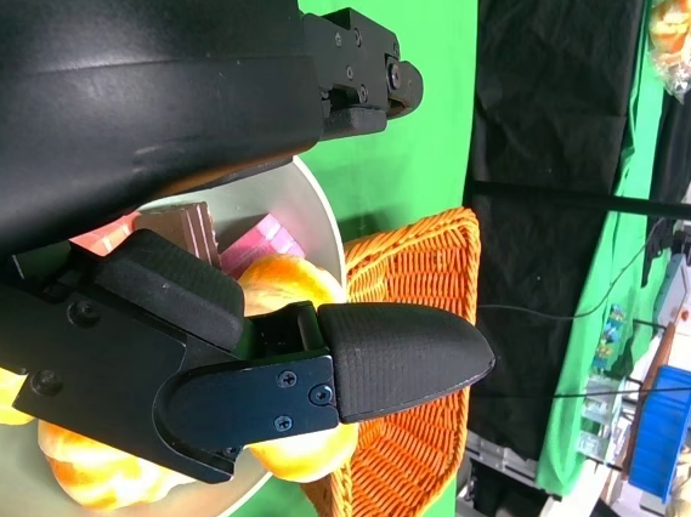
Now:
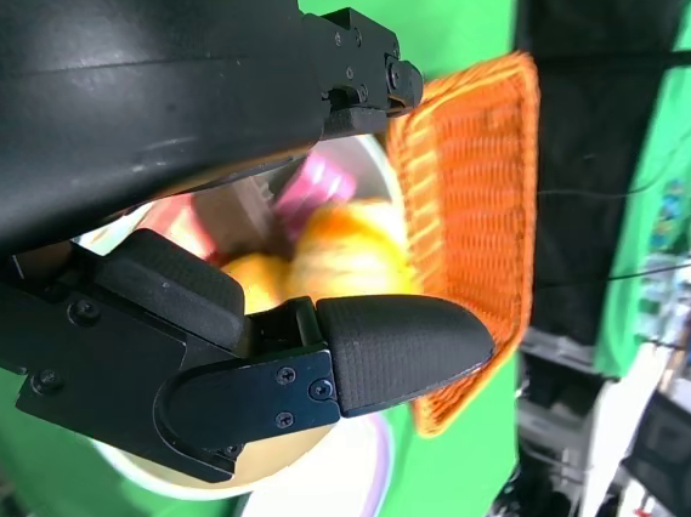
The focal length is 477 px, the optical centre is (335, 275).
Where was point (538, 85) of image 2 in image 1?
[494, 206]
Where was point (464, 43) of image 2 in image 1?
[420, 180]
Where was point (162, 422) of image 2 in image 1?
on the gripper
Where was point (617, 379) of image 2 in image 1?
[559, 497]
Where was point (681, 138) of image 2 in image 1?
[622, 269]
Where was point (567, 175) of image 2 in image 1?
[517, 292]
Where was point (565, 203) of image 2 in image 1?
[513, 319]
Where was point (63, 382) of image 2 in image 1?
on the gripper
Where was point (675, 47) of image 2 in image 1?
[617, 193]
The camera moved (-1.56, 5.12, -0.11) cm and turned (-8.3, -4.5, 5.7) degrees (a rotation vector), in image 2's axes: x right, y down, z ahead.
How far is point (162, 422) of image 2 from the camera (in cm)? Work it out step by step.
Match in image 1: it moves with the camera, so can't triangulate
Depth ~ 7.6 cm
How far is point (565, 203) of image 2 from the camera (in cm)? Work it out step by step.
Match in image 1: (513, 319)
Lens distortion: small
With the camera's turn undone = (513, 319) rotated by (8.3, 4.5, -5.7) degrees = (557, 230)
Disparity in y = 230 - 203 = 27 px
Pixels from centre = 230 - 275 = -45 px
Depth = (focal length * move down - pixels from centre * move ahead) / disparity = (477 * 5.12 - (-45) * (-0.11)) / 27 = (2442.24 - 4.95) / 27 = 2437.29 / 27 = 90.3 cm
